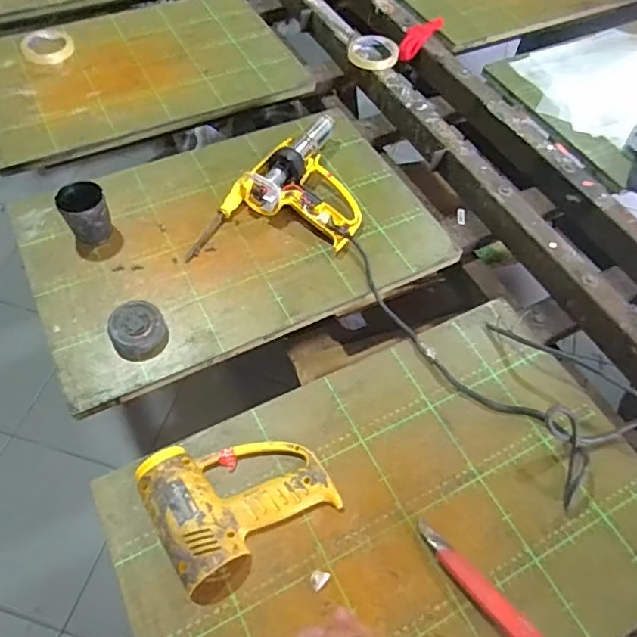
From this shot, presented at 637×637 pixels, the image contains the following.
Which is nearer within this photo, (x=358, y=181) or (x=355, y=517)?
(x=355, y=517)

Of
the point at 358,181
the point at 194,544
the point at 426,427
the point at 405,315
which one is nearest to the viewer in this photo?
the point at 194,544

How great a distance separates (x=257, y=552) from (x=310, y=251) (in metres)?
0.435

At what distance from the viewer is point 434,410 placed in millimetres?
680

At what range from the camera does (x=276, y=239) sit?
0.833 m

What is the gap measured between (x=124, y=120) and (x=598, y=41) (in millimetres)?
1028

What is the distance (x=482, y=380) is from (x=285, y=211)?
1.313 ft

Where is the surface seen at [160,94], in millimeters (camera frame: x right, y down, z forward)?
(-305, -430, 1028)

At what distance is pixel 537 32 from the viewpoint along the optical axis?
122.6 cm

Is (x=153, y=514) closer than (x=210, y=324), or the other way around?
(x=153, y=514)

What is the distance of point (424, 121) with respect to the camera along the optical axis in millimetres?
952

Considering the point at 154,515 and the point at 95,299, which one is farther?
the point at 95,299

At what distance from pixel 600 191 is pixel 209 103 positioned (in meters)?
0.717

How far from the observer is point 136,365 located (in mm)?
695

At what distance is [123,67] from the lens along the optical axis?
3.484ft

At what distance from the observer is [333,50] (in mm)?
1130

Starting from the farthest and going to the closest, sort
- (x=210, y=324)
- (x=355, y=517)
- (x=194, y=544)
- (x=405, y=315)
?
(x=405, y=315) > (x=210, y=324) > (x=355, y=517) > (x=194, y=544)

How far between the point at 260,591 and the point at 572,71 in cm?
114.5

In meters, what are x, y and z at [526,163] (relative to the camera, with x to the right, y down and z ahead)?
(0.373, -0.278, 0.955)

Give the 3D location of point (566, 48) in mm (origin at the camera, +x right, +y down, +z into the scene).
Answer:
(543, -591, 1170)

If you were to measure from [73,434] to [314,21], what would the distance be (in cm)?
127.8

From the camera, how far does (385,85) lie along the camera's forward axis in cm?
101.0

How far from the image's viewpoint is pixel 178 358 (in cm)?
70.8
